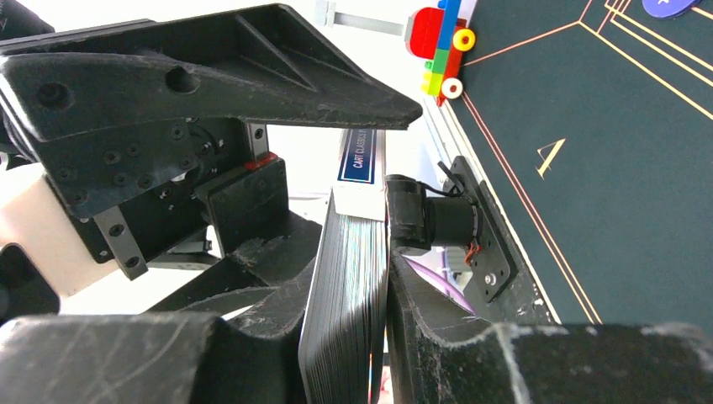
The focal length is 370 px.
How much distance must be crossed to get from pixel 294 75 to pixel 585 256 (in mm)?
277

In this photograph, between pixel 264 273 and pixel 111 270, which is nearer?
pixel 111 270

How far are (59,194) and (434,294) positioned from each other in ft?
0.42

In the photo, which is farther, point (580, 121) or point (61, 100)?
point (580, 121)

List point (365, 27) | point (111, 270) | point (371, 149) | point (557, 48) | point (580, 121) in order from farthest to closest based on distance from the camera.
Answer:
point (365, 27), point (557, 48), point (580, 121), point (111, 270), point (371, 149)

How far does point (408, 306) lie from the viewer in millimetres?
84

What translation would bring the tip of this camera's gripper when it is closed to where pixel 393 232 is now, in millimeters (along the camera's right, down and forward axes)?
(35, 2, 254)

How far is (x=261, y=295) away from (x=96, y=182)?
0.09 m

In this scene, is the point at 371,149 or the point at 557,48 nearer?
the point at 371,149

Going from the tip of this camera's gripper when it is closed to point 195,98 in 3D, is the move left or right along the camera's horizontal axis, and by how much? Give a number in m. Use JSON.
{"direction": "left", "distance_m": 0.052}

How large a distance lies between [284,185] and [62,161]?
0.11 m

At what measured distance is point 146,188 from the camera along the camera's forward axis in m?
0.15

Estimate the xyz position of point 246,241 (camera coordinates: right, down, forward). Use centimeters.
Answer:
(-6.6, 2.0, 20.8)

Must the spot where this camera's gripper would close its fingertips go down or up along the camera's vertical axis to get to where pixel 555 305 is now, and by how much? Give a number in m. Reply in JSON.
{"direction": "down", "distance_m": 0.063}

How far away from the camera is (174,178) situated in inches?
6.68

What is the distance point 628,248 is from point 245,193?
0.26 metres

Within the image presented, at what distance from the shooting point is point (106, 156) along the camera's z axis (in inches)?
5.05

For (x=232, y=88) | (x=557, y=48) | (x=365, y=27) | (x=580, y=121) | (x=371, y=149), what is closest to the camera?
(x=232, y=88)

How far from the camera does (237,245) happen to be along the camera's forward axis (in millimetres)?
204

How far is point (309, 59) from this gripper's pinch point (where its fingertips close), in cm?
8.9

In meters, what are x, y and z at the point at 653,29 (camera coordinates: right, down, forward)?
(0.196, -0.119, 0.243)

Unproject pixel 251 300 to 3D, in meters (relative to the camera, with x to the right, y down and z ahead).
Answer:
(-0.058, 0.048, 0.188)

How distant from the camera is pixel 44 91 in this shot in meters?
0.10

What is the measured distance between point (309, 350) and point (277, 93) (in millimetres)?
85

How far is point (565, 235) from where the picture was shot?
0.32 m

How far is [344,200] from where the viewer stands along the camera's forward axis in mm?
113

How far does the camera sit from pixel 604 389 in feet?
0.10
